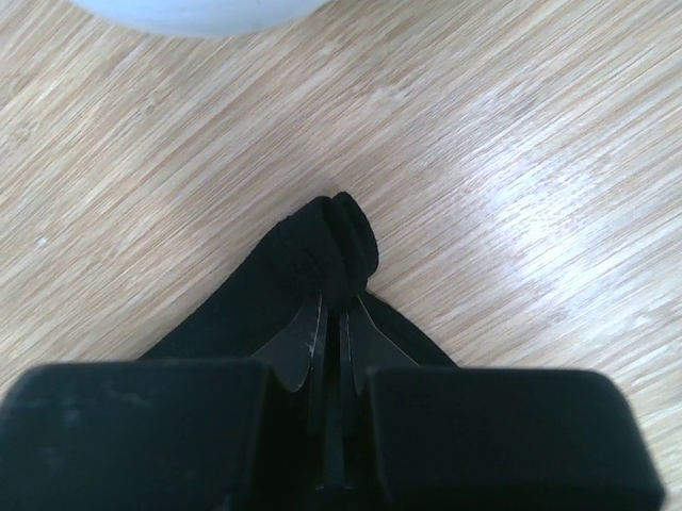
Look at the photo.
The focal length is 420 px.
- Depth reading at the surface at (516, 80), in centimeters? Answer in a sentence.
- From the viewpoint of this photo, the surface at (516, 80) is 14.3 cm away.
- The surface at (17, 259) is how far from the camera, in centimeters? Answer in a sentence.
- The range from the camera to the surface at (17, 259) is 17.9 cm.
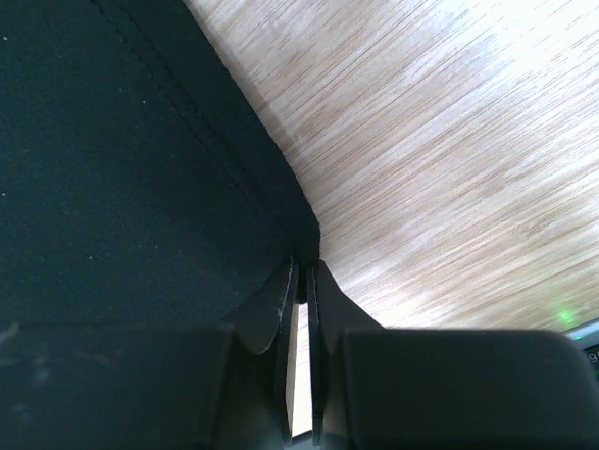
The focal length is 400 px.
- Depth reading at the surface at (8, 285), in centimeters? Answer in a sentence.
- From the viewpoint of this photo, the surface at (8, 285) is 17.8 cm away.
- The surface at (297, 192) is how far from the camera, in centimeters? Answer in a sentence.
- The range from the camera to the surface at (297, 192) is 13.4 cm.
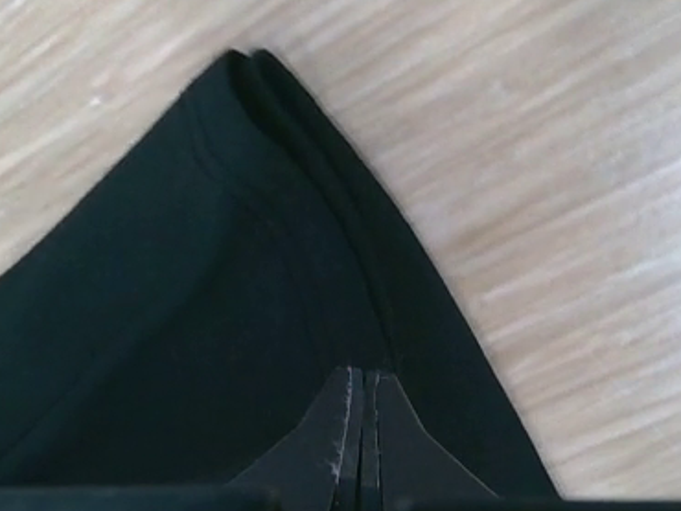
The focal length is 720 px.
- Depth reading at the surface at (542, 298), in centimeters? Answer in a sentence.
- From the viewpoint of this photo, the surface at (542, 298) is 20.2 cm away.
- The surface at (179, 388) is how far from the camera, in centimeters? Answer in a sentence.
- The range from the camera to the surface at (179, 388) is 24.1 cm.
